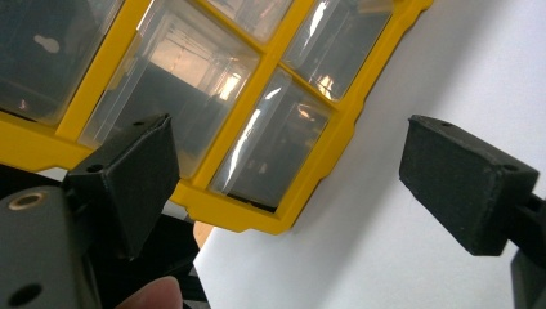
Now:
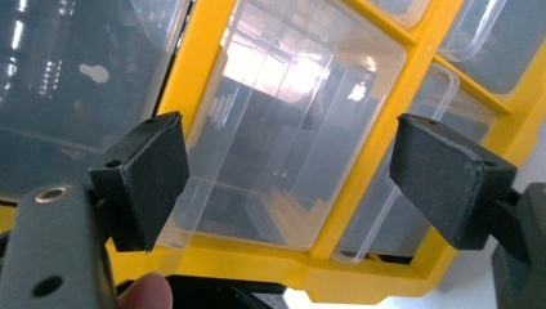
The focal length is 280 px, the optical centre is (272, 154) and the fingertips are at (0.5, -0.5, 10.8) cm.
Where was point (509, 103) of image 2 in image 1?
[338, 104]
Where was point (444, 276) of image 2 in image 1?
[295, 221]
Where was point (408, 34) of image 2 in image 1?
[260, 46]
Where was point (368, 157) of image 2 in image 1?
[232, 123]
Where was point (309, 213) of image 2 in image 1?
[195, 158]
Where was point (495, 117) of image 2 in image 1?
[330, 113]
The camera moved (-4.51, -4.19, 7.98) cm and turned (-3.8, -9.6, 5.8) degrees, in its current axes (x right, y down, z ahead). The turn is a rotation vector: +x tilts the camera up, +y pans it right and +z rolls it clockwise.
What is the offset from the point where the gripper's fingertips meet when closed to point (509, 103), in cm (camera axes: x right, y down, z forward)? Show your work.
Match in image 1: (338, 104)
Lens distortion: small
Corrected for the turn = (338, 104) rotated by (3.8, 9.6, -5.8) degrees = (385, 72)
Disparity in x = 385 − 509 = -124 px
Pixels from centre = 385 − 272 = 113 px
Depth = (focal length × move right − pixels from centre × move ahead) ÷ disparity = (280 × (-4.51) − 113 × 7.98) ÷ (-124) = (-1262.8 − 901.74) ÷ (-124) = -2164.54 ÷ (-124) = 17.5 cm
Right of the camera ≈ 15.0 cm
Down from the camera ≈ -3.2 cm
Offset = (right, down, depth) − fingertips = (15.0, -3.2, 17.5) − (0.5, -0.5, 10.8) = (14.5, -2.7, 6.7) cm
Between the fingers? no
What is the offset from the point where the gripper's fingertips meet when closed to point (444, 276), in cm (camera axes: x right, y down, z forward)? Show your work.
Match in image 1: (295, 221)
Lens distortion: small
Corrected for the turn = (295, 221) rotated by (3.8, 9.6, -5.8) degrees = (349, 198)
Disparity in x = 349 − 444 = -95 px
Pixels from centre = 349 − 272 = 77 px
Depth = (focal length × move right − pixels from centre × move ahead) ÷ disparity = (280 × (-4.51) − 77 × 7.98) ÷ (-95) = (-1262.8 − 614.46) ÷ (-95) = -1877.26 ÷ (-95) = 19.8 cm
Right of the camera = (x − centre x) × depth ÷ focal length = (444 − 272) × 19.8 ÷ 280 = 12.2 cm
Down from the camera = (y − centre y) × depth ÷ focal length = (276 − 154) × 19.8 ÷ 280 = 8.6 cm
Offset = (right, down, depth) − fingertips = (12.2, 8.6, 19.8) − (0.5, -0.5, 10.8) = (11.7, 9.1, 9.0) cm
Between the fingers? no
